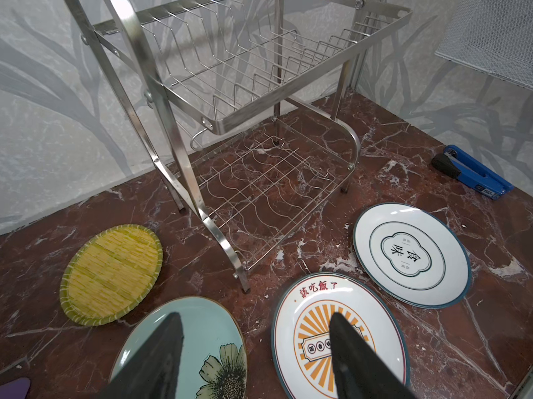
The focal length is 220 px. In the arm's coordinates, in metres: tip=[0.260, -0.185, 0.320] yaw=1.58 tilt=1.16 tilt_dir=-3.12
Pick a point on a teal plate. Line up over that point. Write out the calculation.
Teal plate: at (212, 376)
Where the gripper would land: (263, 379)
Offset right in the picture ≈ -0.075 m
Offset up in the picture ≈ 0.005 m
Picture right, in the arm's axes = (cos(yaw), sin(yaw)) = (cos(1.58), sin(1.58)) = (-0.009, 1.000)
Picture up, in the arm's axes = (-sin(yaw), cos(yaw)) = (-1.000, -0.009)
Move = offset right * picture right + offset up * picture up = -0.075 * (-0.009, 1.000) + 0.005 * (-1.000, -0.009) = (-0.004, -0.075) m
New position = tip + move = (0.260, -0.185) + (-0.004, -0.075) = (0.256, -0.260) m
Length of the move = sqrt((-0.004)^2 + (-0.075)^2) = 0.075 m
Lined up already (within 0.02 m)? 0.075 >= 0.02, so no
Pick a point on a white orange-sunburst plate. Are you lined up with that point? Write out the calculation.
White orange-sunburst plate: at (323, 294)
Where the gripper would land: (263, 379)
Offset right in the picture ≈ 0.109 m
Offset up in the picture ≈ 0.110 m
Picture right, in the arm's axes = (cos(yaw), sin(yaw)) = (cos(1.58), sin(1.58)) = (-0.009, 1.000)
Picture up, in the arm's axes = (-sin(yaw), cos(yaw)) = (-1.000, -0.009)
Move = offset right * picture right + offset up * picture up = 0.109 * (-0.009, 1.000) + 0.110 * (-1.000, -0.009) = (-0.111, 0.108) m
New position = tip + move = (0.260, -0.185) + (-0.111, 0.108) = (0.149, -0.077) m
Length of the move = sqrt((-0.111)^2 + 0.108^2) = 0.155 m
Lined up (within 0.02 m)? 0.155 >= 0.02, so no
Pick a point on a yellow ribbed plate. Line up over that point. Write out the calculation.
Yellow ribbed plate: at (112, 272)
Where the gripper would land: (263, 379)
Offset right in the picture ≈ -0.285 m
Offset up in the picture ≈ 0.159 m
Picture right, in the arm's axes = (cos(yaw), sin(yaw)) = (cos(1.58), sin(1.58)) = (-0.009, 1.000)
Picture up, in the arm's axes = (-sin(yaw), cos(yaw)) = (-1.000, -0.009)
Move = offset right * picture right + offset up * picture up = -0.285 * (-0.009, 1.000) + 0.159 * (-1.000, -0.009) = (-0.156, -0.286) m
New position = tip + move = (0.260, -0.185) + (-0.156, -0.286) = (0.104, -0.471) m
Length of the move = sqrt((-0.156)^2 + (-0.286)^2) = 0.326 m
Lined up already (within 0.02 m)? 0.326 >= 0.02, so no
